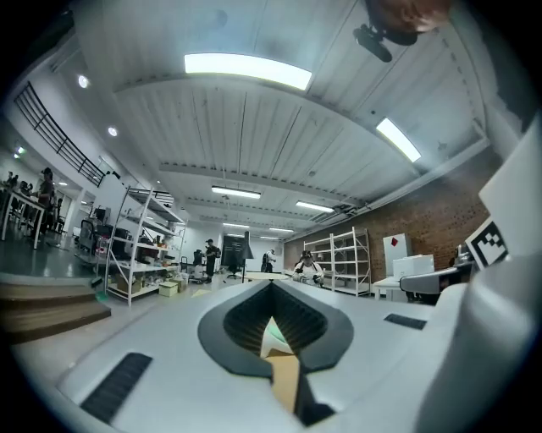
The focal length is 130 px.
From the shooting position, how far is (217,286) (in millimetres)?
3916

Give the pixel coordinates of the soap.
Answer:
[273,337]

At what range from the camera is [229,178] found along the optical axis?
2.813 metres

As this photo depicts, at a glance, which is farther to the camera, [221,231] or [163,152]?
[221,231]

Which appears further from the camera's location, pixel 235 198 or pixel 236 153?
pixel 235 198

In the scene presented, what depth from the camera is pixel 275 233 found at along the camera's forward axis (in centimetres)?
585.8

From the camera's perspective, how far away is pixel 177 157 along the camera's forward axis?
236.1 cm

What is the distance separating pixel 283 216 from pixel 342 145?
3.465 meters

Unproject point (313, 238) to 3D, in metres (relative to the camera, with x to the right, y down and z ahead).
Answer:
(2.141, 1.053, 6.172)

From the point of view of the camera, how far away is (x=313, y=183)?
10.387 feet

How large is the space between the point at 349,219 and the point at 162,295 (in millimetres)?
5945

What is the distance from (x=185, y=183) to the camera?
3355mm

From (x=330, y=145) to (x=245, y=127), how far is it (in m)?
1.500

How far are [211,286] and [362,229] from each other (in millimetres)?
5354

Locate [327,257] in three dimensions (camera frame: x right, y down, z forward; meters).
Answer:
(2.265, 1.631, 4.777)

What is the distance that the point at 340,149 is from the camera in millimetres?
2016

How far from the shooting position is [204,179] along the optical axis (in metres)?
3.193
